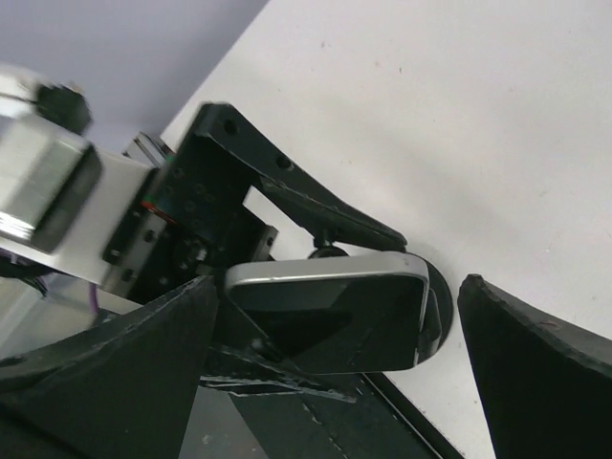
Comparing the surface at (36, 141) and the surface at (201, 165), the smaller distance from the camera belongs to the surface at (36, 141).
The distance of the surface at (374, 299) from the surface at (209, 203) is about 10.8 cm.
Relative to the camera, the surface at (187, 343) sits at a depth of 12.3 cm.
